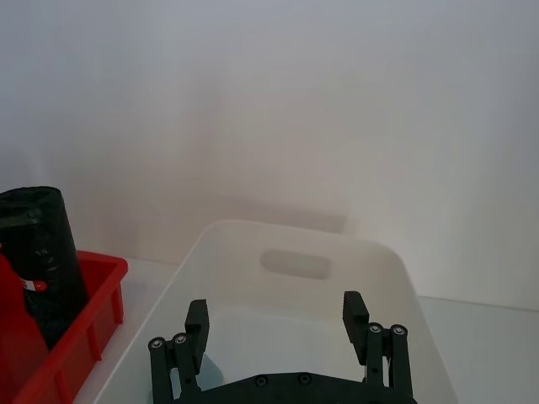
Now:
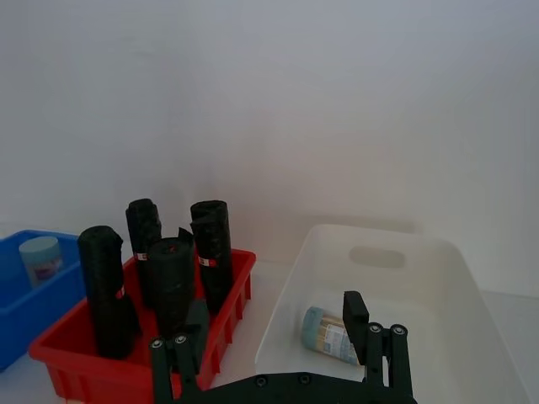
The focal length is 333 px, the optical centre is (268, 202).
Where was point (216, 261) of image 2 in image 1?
[47, 282]
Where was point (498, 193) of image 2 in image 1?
[446, 181]
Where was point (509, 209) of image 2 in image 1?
[457, 202]
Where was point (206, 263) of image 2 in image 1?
[31, 287]
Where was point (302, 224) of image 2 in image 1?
[204, 214]
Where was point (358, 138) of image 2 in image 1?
[276, 100]
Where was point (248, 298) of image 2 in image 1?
[119, 322]
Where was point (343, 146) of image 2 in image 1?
[256, 111]
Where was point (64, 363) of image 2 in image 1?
out of view
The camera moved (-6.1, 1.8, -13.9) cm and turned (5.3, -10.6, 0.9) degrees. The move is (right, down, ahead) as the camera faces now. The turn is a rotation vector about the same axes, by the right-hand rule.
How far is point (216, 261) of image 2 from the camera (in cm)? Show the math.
Same point in image 1: (47, 282)
Lens distortion: small
Corrected for the turn = (47, 282) rotated by (-5.3, 10.6, -0.9) degrees = (124, 309)
Shift in x = 124 − 216 = -92 px
Pixels from centre = 124 − 268 = -144 px
Depth = (focal length × move right − pixels from centre × move ahead) ÷ shift = (333 × (-6.1) − (-144) × (-13.9)) ÷ (-92) = (-2031.3 − 2001.6) ÷ (-92) = -4032.9 ÷ (-92) = 43.8 cm
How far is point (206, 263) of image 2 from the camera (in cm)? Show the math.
Same point in image 1: (31, 287)
Lens distortion: small
Corrected for the turn = (31, 287) rotated by (-5.3, 10.6, -0.9) degrees = (110, 313)
Shift in x = 110 − 206 = -96 px
Pixels from centre = 110 − 268 = -158 px
Depth = (focal length × move right − pixels from centre × move ahead) ÷ shift = (333 × (-6.1) − (-158) × (-13.9)) ÷ (-96) = (-2031.3 − 2196.2) ÷ (-96) = -4227.5 ÷ (-96) = 44.0 cm
